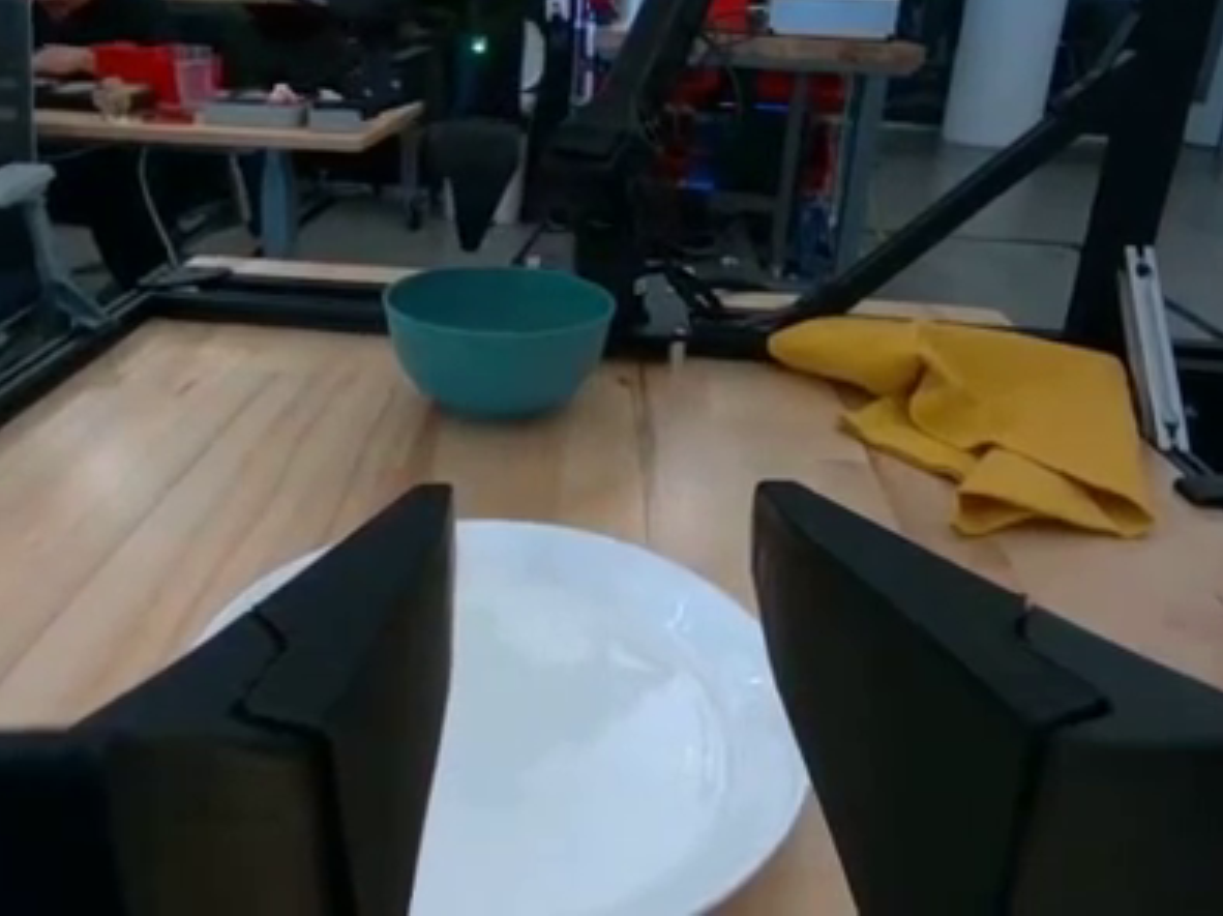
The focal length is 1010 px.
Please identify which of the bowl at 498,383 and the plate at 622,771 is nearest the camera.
The plate.
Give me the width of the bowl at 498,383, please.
Close to 13.4 centimetres.
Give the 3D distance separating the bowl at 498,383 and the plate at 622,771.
It's about 30.3 centimetres.
